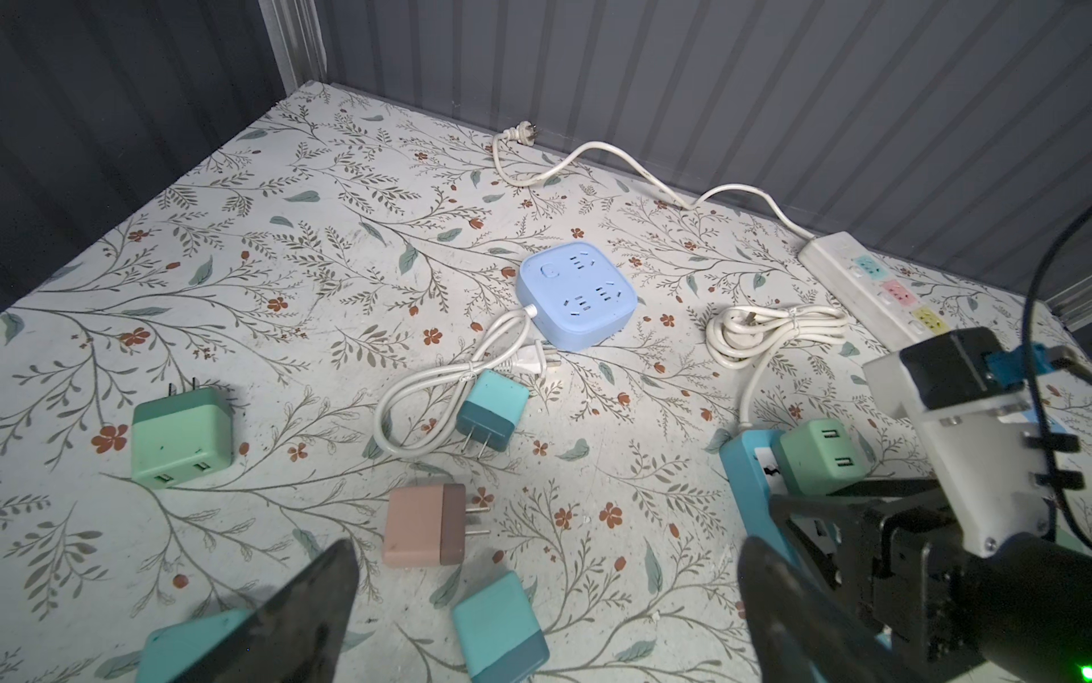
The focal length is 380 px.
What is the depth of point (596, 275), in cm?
37.1
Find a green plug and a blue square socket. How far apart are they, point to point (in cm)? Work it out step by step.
Green plug: at (183, 423), depth ≈ 23.2 cm
Blue square socket: at (570, 280), depth ≈ 36.1 cm
Gap in the image plane ≈ 26.2 cm
Depth gap = 36.1 − 23.2 = 12.9 cm
Straight-line distance = √(gap in the image plane² + depth gap²) = √(26.2² + 12.9²) = 29.2 cm
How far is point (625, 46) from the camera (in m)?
0.474
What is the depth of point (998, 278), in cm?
60.6
